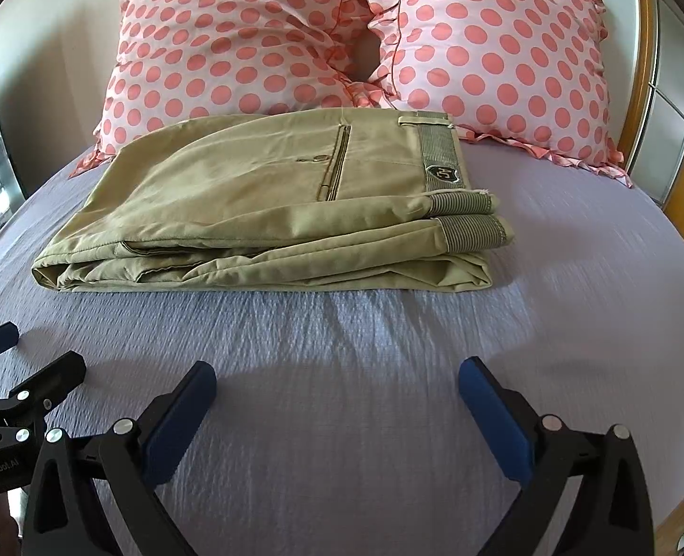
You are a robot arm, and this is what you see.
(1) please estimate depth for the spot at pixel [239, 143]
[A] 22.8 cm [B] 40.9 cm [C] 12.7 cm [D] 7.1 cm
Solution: [A] 22.8 cm
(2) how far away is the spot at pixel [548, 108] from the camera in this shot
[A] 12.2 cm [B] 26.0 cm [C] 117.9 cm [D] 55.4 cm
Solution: [B] 26.0 cm
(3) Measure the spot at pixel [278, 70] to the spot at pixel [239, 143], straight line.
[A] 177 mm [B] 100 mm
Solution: [A] 177 mm
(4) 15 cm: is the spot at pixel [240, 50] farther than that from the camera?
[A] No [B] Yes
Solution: [B] Yes
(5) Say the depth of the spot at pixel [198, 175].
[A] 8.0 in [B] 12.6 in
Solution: [A] 8.0 in
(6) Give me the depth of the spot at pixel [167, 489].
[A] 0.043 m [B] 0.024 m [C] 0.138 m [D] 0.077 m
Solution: [D] 0.077 m
